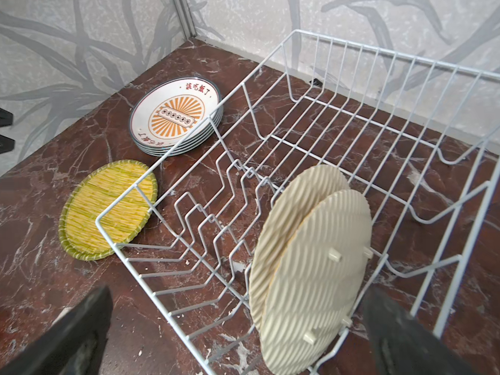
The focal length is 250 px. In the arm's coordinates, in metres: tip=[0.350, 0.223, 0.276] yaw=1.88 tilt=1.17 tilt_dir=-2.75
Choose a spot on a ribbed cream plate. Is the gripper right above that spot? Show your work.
Ribbed cream plate: pixel (321, 179)
Where the gripper would land: (270, 345)
Offset right in the picture ~ 0.062 m
Offset up in the picture ~ 0.118 m
Picture right, in the arm's axes = (cos(yaw), sin(yaw)) = (cos(1.88), sin(1.88)) = (-0.304, 0.953)
Picture up, in the arm's axes = (-sin(yaw), cos(yaw)) = (-0.953, -0.304)
Move = offset right * picture right + offset up * picture up = 0.062 * (-0.304, 0.953) + 0.118 * (-0.953, -0.304) = (-0.131, 0.023) m
New position = tip + move = (0.350, 0.223) + (-0.131, 0.023) = (0.219, 0.246) m
Length of the move = sqrt((-0.131)**2 + 0.023**2) = 0.133 m
Lined up (within 0.02 m)? 0.133 >= 0.02, so no
